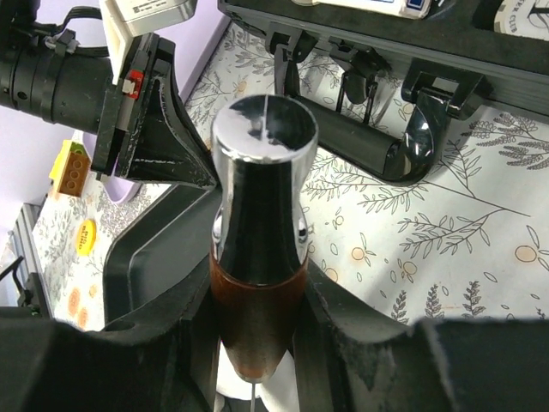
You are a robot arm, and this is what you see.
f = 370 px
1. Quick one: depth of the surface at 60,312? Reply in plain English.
The depth is 20.1 inches.
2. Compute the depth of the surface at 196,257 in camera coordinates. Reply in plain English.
Depth: 13.3 inches.
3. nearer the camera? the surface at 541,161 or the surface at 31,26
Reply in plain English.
Closer: the surface at 541,161
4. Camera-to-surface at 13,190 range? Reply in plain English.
Around 28.2 inches.
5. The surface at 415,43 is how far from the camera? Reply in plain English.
7.3 inches from the camera.
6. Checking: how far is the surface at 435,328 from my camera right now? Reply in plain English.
1.3 inches.
